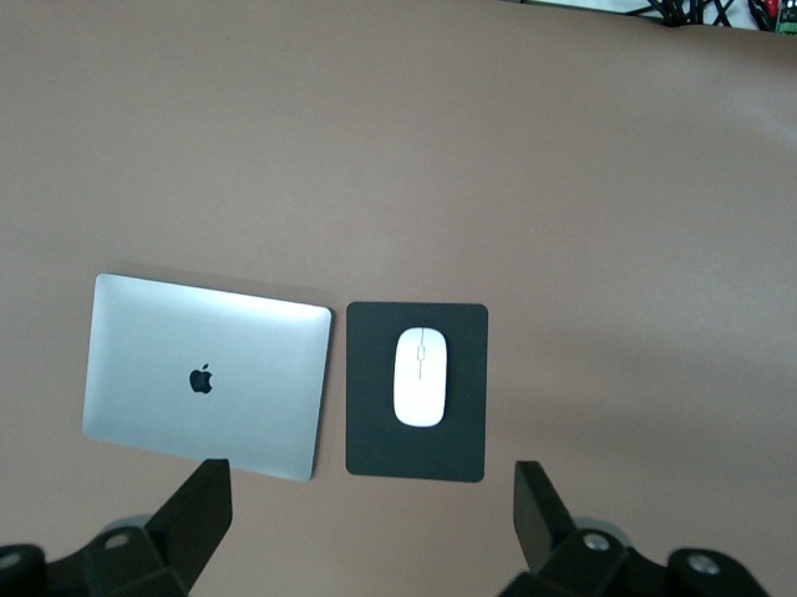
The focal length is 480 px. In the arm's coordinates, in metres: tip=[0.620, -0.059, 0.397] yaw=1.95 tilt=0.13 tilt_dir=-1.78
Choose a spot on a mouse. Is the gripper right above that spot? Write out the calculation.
Mouse: pixel (421, 351)
Where the gripper would land: (432, 353)
Gap right in the picture ≈ -0.013 m
Gap up in the picture ≈ 0.003 m
Picture right, in the arm's axes = (cos(yaw), sin(yaw)) = (cos(1.95), sin(1.95)) = (-0.370, 0.929)
Picture up, in the arm's axes = (-sin(yaw), cos(yaw)) = (-0.929, -0.370)
Move = gap right * picture right + gap up * picture up = -0.013 * (-0.370, 0.929) + 0.003 * (-0.929, -0.370) = (0.002, -0.013) m
New position = tip + move = (0.620, -0.059) + (0.002, -0.013) = (0.622, -0.072) m
Length of the move = sqrt(0.002^2 + (-0.013)^2) = 0.013 m
Lined up (within 0.02 m)? 0.013 < 0.02, so yes
